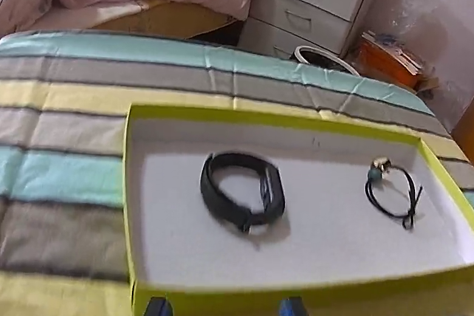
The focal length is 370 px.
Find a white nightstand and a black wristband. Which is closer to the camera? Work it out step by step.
White nightstand: pixel (312, 2), depth ≈ 114.1 cm
Black wristband: pixel (218, 203), depth ≈ 22.9 cm
Comparison: 22.9 < 114.1
Closer: black wristband
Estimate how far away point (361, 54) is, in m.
1.31
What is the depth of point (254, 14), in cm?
126.2
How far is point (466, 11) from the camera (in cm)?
121.0
